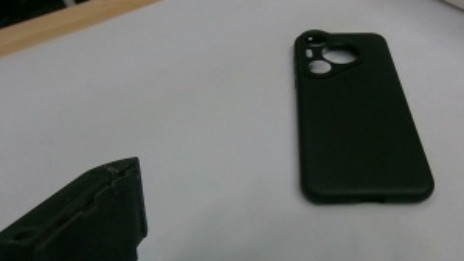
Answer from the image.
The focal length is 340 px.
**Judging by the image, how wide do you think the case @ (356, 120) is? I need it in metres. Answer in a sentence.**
To grasp the case @ (356, 120), the gripper must open about 0.075 metres.

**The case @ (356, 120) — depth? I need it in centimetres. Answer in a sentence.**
The case @ (356, 120) lies at roughly 22.3 centimetres from the camera.

